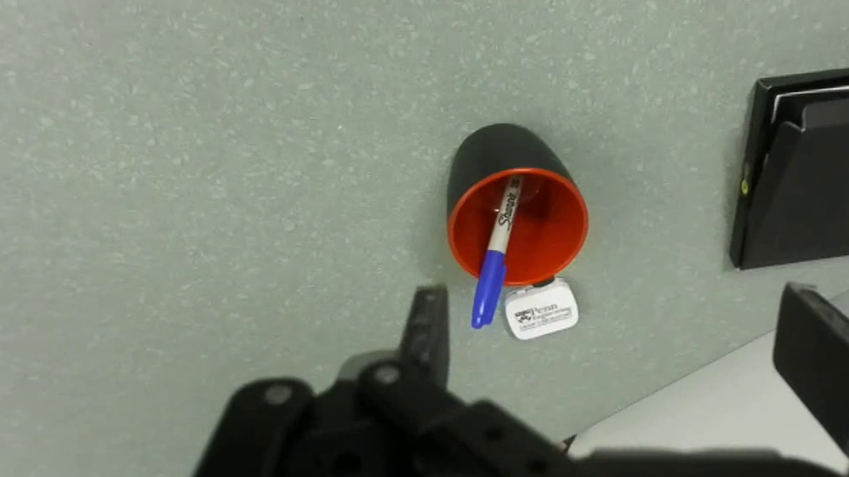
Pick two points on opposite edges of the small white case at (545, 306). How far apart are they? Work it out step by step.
True size ~ 6.1 cm
Endpoints: (506, 319), (575, 298)
Size in the image = sqrt((575 - 506)**2 + (319 - 298)**2) = 72 px
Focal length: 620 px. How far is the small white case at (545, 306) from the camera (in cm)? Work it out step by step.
Distance from the camera = focal length * true size / size in the image = 620 * 6.1 / 72 = 52.5 cm
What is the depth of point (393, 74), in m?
0.41
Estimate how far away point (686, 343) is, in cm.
58.9
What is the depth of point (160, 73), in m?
0.40
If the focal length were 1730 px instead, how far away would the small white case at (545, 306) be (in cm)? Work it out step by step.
Distance from the camera = focal length * true size / size in the image = 1730 * 6.1 / 72 = 146.6 cm
